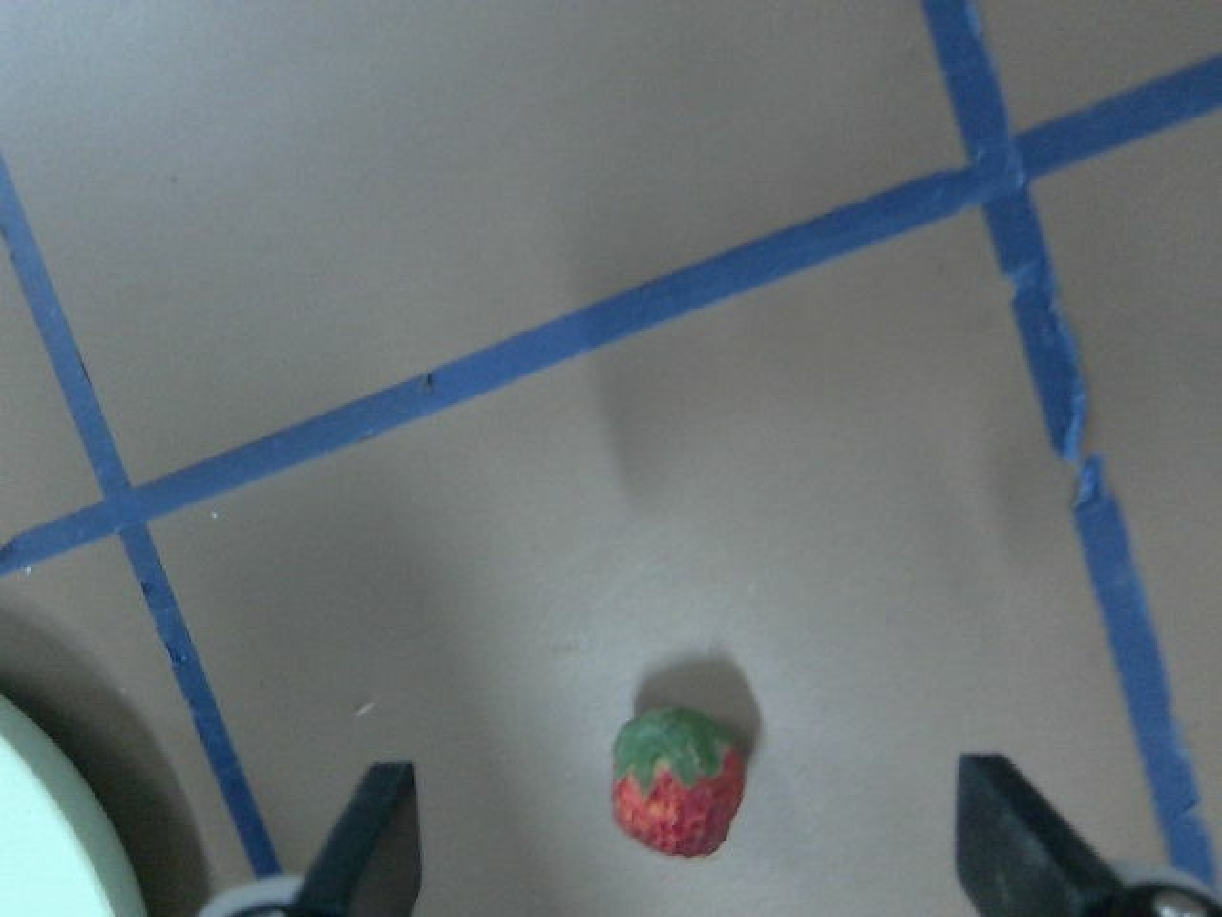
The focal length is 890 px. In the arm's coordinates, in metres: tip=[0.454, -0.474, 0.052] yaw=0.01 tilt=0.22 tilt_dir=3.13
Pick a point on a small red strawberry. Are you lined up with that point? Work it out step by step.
Small red strawberry: at (680, 774)
Spot straight below the gripper: (716, 679)
Gap right in the picture ≈ -0.007 m
Gap up in the picture ≈ -0.018 m
Picture right, in the arm's axes = (cos(yaw), sin(yaw)) = (cos(0.01), sin(0.01)) = (1.000, 0.010)
Picture up, in the arm's axes = (-sin(yaw), cos(yaw)) = (-0.010, 1.000)
Move = gap right × picture right + gap up × picture up = -0.007 × (1.000, 0.010) + (-0.018) × (-0.010, 1.000) = (-0.007, -0.018) m
Target = tip + move = (0.454, -0.474) + (-0.007, -0.018) = (0.447, -0.492) m
Distance to move = √((-0.007)² + (-0.018)²) = 0.019 m
Lined up (within 0.02 m)? 0.019 < 0.02, so yes
